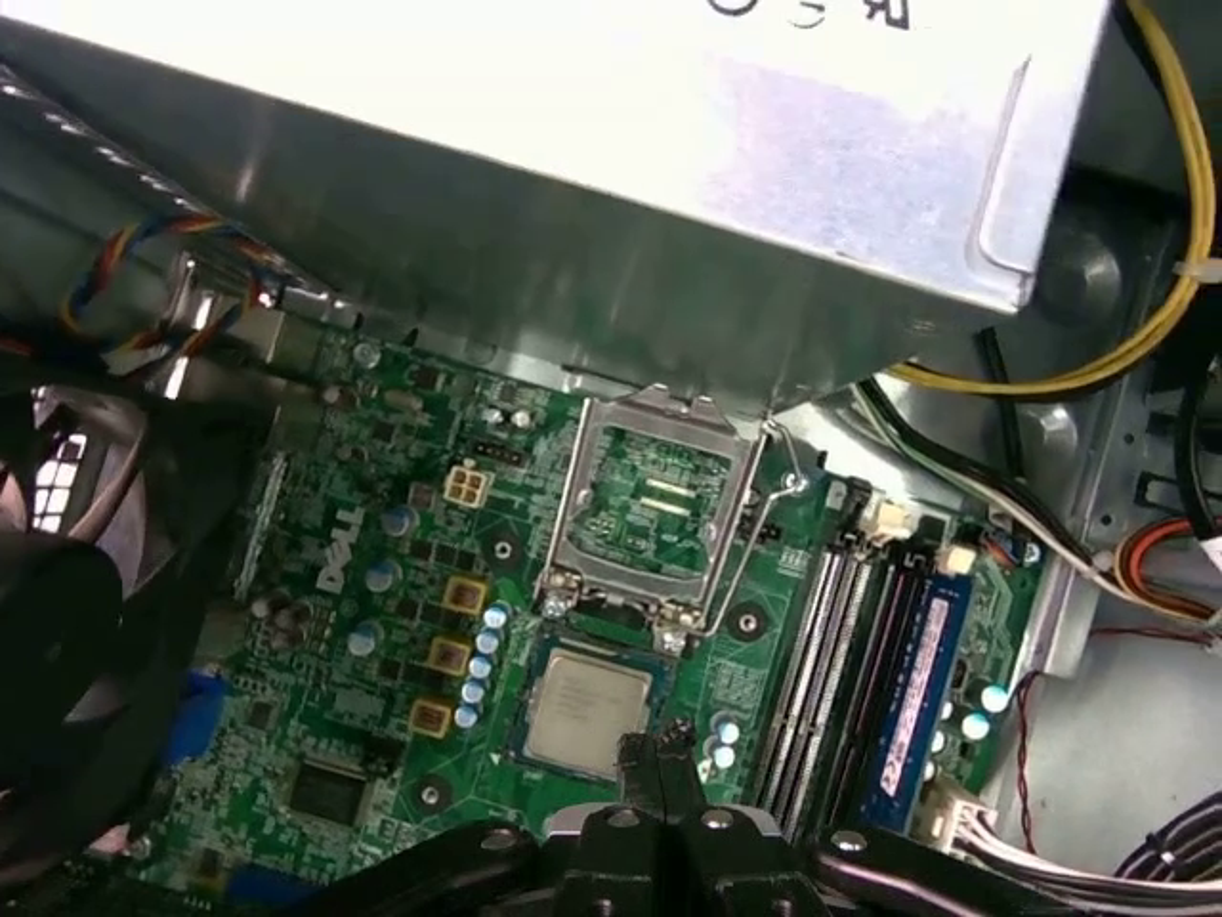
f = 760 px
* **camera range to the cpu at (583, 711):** 0.22 m
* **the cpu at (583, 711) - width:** 0.03 m
